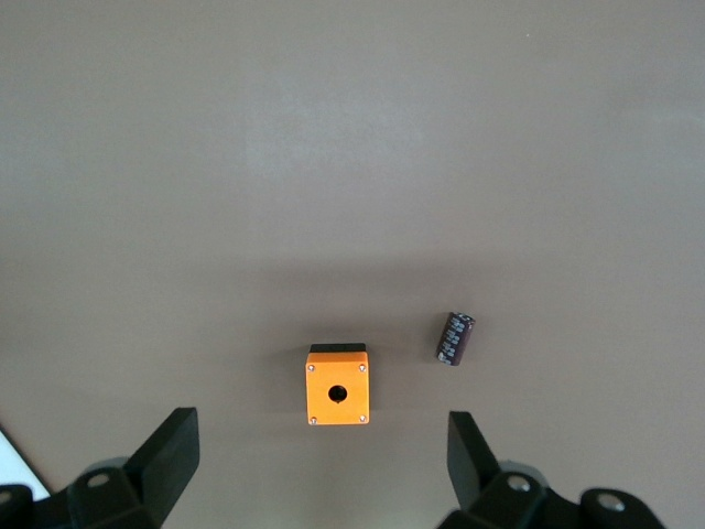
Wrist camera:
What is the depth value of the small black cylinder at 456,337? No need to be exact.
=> 53 centimeters
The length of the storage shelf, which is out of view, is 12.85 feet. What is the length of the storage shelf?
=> 12.85 feet
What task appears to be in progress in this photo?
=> A gripper appears to be positioned over small components on a flat surface, possibly in order to pick one up.
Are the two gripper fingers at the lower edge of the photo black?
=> Yes, both gripper fingers are black.
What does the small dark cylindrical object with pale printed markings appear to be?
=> It appears to be an electrolytic capacitor.
